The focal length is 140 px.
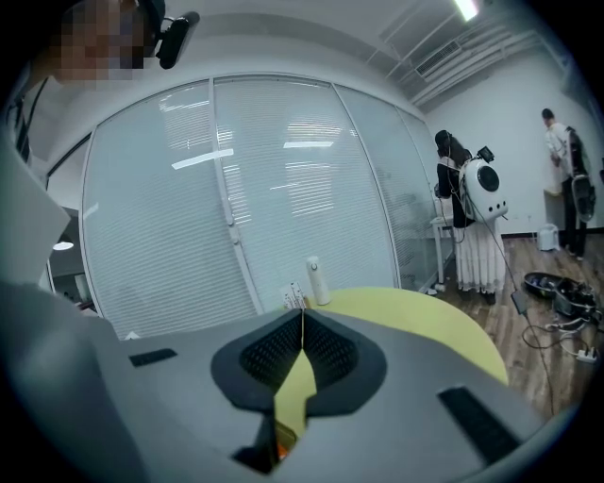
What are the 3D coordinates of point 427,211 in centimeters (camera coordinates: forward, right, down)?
(123.7, 134.5, -29.1)

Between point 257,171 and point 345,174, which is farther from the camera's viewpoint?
point 345,174

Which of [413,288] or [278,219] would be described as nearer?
[278,219]

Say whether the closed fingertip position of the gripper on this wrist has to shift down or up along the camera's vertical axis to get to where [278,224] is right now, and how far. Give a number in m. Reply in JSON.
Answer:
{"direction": "up", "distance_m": 0.123}

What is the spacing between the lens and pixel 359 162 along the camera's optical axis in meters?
0.933

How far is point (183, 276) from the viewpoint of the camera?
0.542 metres

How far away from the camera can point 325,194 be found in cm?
82.1

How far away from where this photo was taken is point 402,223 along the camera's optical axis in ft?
3.485

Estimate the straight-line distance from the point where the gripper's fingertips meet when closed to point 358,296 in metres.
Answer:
0.507

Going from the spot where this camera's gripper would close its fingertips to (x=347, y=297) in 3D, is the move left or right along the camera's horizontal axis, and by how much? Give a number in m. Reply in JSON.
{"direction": "right", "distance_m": 0.188}

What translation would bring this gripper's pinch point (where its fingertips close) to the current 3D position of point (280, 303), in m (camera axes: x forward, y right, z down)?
(0.594, -0.113, 0.286)

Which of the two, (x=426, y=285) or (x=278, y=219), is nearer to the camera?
(x=278, y=219)

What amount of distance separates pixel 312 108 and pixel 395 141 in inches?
35.82

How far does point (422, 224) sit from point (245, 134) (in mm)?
1666

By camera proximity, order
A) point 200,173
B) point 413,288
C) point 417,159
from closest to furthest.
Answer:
point 200,173 < point 413,288 < point 417,159

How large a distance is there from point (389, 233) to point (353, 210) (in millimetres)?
379

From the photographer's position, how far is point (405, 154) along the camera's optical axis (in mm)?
1159

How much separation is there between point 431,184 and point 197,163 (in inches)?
88.10

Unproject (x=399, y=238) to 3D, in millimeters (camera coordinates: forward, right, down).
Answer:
(1042, 790, -3)

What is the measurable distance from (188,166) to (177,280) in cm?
56.9

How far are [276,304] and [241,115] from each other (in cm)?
111.2

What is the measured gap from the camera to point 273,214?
71.1 cm

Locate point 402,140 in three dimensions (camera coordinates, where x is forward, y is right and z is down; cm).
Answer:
(117.1, 107.0, -106.9)

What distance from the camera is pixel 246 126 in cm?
67.0

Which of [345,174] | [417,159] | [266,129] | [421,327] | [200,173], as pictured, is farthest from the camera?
[417,159]

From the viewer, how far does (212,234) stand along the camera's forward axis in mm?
604

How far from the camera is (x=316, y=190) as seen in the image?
803 mm
